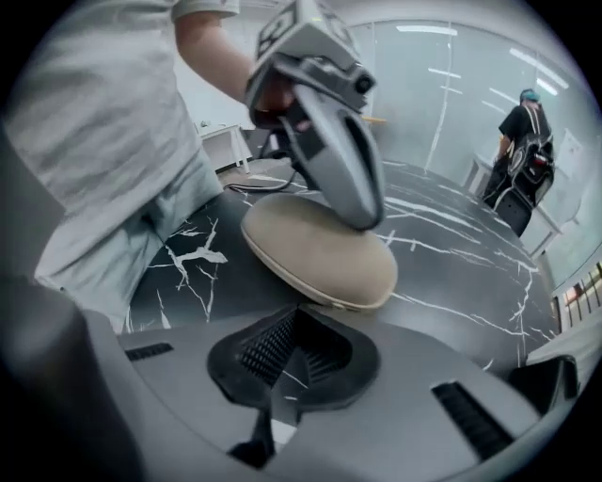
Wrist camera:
When you look at this photo, can you tell me which of the two, point (244, 200) or the case near (320, 249), is positioned farther away from the camera that took it? Tell me briefly.
Point (244, 200), by depth.
When you look at this photo, can you tell me which of the two, point (425, 310) or point (356, 160), is positioned farther away from the camera that took it? Tell me briefly.
Point (425, 310), by depth.
When you look at this photo, can you tell me which of the two, point (324, 185) or point (262, 224), is positioned farther away from the camera that took it? Tell me briefly.
Point (262, 224), by depth.
the depth at point (297, 209)? Tell me briefly.
About 115 millimetres.
Estimate depth: point (309, 210). Tell me briefly.
Estimated at 113 millimetres.
